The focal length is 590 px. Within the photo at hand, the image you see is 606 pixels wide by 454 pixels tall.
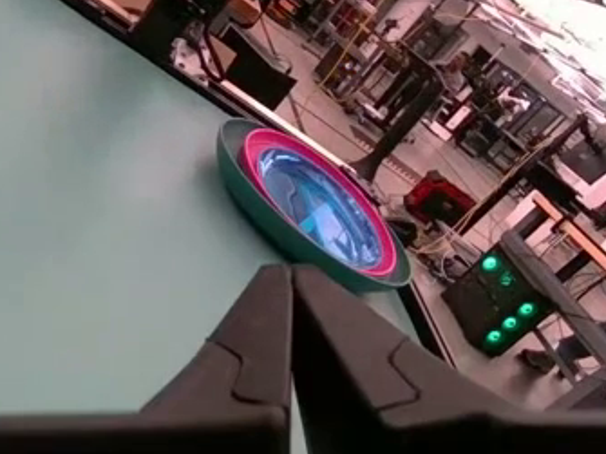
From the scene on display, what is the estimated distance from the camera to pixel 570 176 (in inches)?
151.08

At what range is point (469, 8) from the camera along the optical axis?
521.5 centimetres

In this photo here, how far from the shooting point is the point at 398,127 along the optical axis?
4.946 m

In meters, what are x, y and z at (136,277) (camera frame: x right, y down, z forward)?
(-0.107, 0.032, 0.367)

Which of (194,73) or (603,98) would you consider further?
(603,98)

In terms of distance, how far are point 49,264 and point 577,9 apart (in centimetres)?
558.9

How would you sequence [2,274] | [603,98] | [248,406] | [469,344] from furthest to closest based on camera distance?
[603,98], [469,344], [2,274], [248,406]

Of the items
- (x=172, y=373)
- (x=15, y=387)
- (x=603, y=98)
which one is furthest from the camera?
(x=603, y=98)

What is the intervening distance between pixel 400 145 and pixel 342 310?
17.852 feet

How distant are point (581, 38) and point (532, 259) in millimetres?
2258

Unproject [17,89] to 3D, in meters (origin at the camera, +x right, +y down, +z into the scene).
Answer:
(-0.225, -0.108, 0.433)

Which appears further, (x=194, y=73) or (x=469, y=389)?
(x=194, y=73)

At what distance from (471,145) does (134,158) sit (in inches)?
201.70

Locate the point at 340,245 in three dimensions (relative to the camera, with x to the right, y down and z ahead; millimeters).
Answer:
(35, 17, 593)

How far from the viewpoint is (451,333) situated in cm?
373.5

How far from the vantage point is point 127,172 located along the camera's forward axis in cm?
45.7

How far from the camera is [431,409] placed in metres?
0.061

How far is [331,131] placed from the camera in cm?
509.3

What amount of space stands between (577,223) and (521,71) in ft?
6.153

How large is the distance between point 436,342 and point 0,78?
472 millimetres

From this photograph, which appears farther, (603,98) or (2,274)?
(603,98)

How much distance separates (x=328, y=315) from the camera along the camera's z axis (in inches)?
3.31

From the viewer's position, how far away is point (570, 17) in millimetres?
5082
